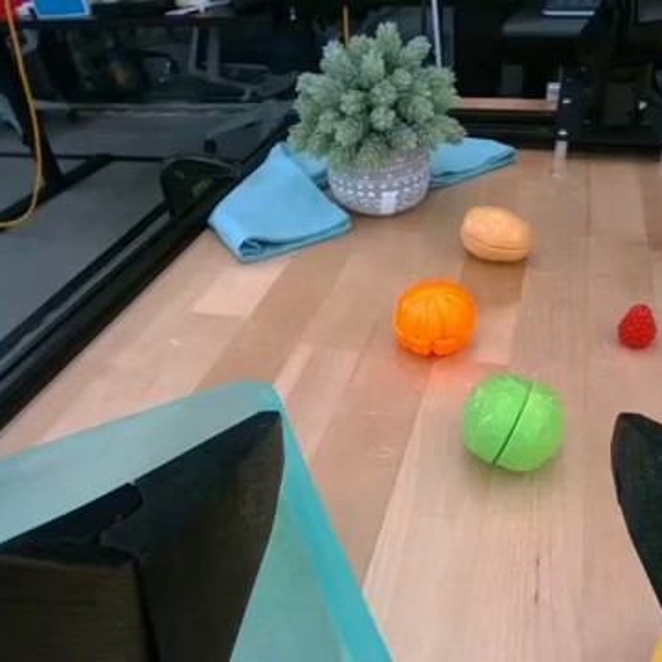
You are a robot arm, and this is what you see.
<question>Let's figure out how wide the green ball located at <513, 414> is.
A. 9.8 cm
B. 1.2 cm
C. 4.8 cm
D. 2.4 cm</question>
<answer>C.</answer>
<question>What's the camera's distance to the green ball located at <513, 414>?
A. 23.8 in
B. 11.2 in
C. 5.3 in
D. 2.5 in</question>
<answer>B.</answer>
